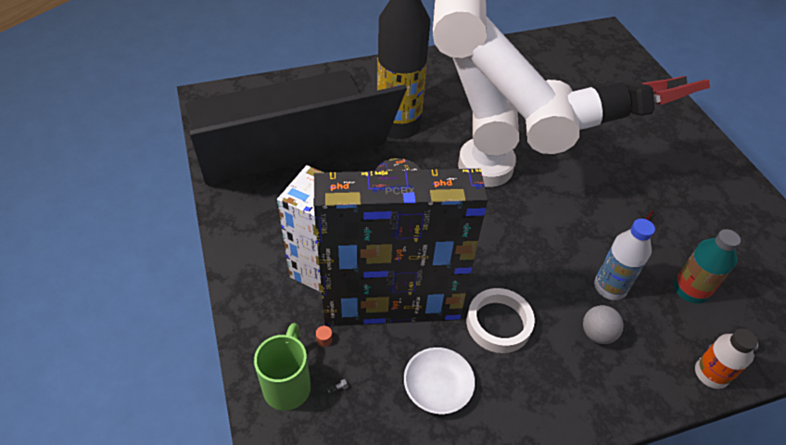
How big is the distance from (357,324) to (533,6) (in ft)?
7.18

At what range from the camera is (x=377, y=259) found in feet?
2.67

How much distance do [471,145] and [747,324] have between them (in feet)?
1.76

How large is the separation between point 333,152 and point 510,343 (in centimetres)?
48.2

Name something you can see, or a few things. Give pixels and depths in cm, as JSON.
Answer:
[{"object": "bottle", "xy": [625, 260], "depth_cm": 91.4}]

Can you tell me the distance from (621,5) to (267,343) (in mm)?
2516

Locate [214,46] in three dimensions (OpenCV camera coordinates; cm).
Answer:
(-70.0, -68.9, 244.4)

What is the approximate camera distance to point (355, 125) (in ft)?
3.49

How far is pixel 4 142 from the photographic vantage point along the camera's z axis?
2070 millimetres

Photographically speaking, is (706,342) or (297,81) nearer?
(706,342)

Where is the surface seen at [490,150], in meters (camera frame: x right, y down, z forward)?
(0.168, -0.124, 1.071)

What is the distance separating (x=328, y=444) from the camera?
0.83m

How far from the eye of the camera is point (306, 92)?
1.26 meters

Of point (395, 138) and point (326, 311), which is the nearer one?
point (326, 311)

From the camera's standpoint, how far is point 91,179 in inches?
77.97

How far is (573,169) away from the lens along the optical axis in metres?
1.17

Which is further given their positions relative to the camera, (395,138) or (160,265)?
(160,265)

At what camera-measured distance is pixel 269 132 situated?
0.98 meters
